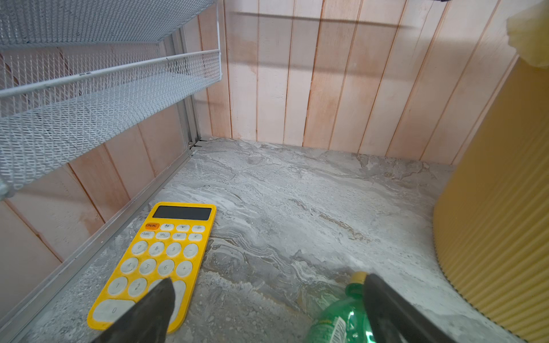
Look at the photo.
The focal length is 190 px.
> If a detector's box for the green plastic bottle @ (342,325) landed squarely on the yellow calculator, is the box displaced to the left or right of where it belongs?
Left.
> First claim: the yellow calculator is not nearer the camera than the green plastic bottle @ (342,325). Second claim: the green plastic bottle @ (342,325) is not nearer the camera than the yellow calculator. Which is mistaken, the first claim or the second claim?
The second claim.
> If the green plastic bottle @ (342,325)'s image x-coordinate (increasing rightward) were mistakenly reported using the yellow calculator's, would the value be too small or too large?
Too small.
